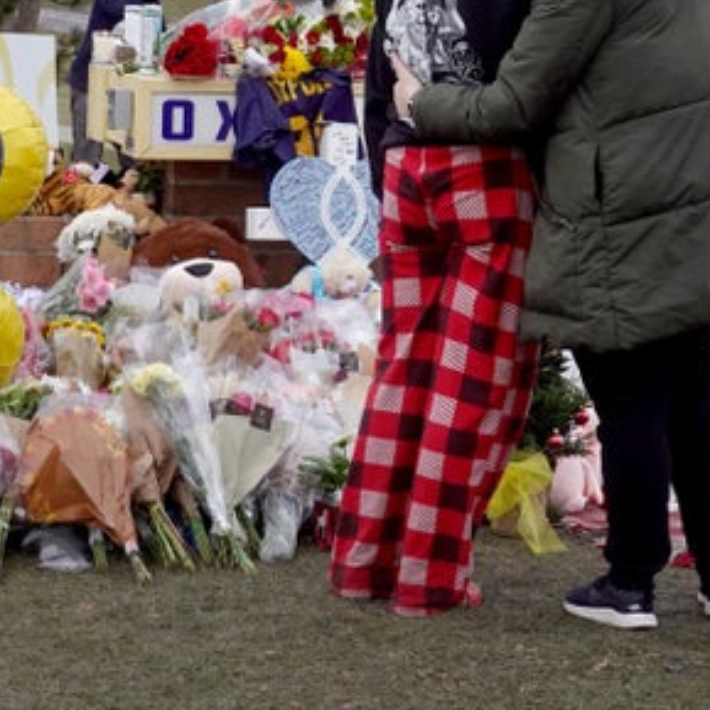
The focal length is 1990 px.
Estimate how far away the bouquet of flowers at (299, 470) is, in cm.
476.6
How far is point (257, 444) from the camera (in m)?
4.699
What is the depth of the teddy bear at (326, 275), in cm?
610.9
